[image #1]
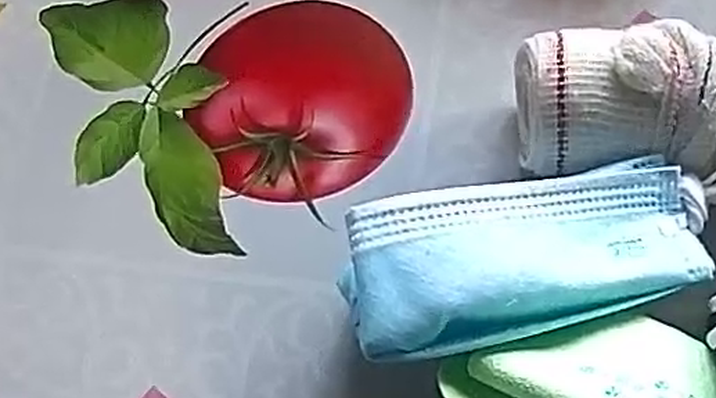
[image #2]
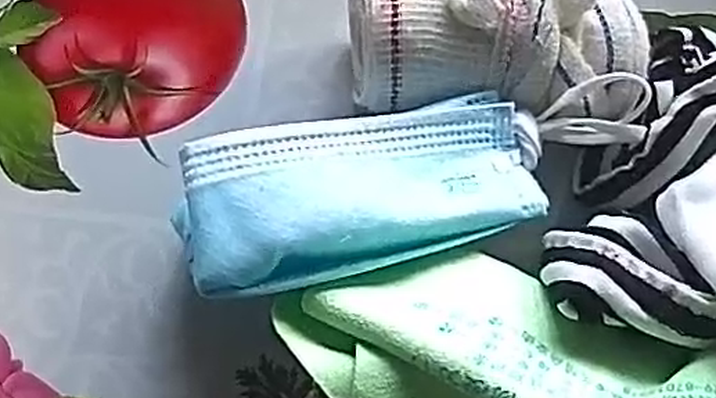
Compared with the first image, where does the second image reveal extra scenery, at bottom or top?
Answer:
bottom
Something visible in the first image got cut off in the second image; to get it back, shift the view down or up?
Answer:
up
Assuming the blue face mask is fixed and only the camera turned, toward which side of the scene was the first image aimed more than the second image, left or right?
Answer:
left
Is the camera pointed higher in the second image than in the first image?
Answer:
no
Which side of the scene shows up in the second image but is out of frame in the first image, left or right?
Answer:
right
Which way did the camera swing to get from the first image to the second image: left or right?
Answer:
right
